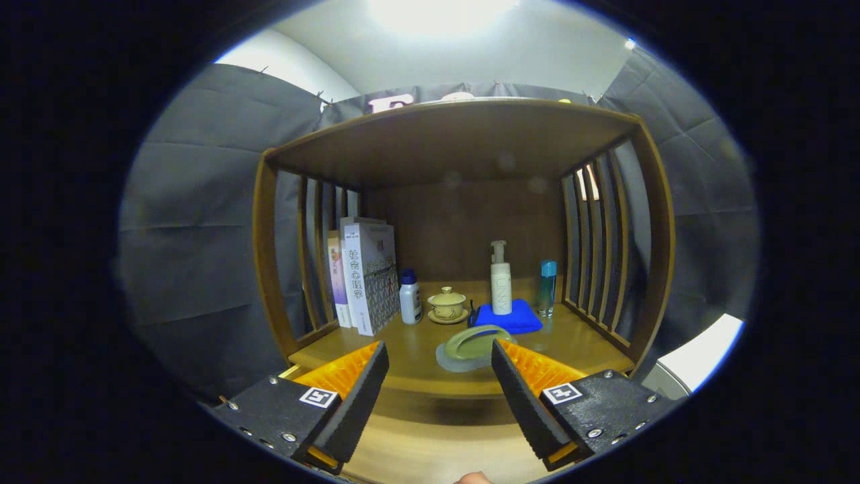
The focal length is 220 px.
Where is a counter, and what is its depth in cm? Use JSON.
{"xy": [578, 336], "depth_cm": 30.8}
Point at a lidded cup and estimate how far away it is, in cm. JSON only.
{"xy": [447, 304], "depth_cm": 42.3}
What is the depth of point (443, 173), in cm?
45.3
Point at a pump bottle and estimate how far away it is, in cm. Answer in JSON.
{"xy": [500, 279], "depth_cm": 44.9}
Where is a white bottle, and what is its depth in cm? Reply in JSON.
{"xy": [410, 297], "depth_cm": 43.4}
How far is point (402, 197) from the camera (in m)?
0.557
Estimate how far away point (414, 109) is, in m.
0.190
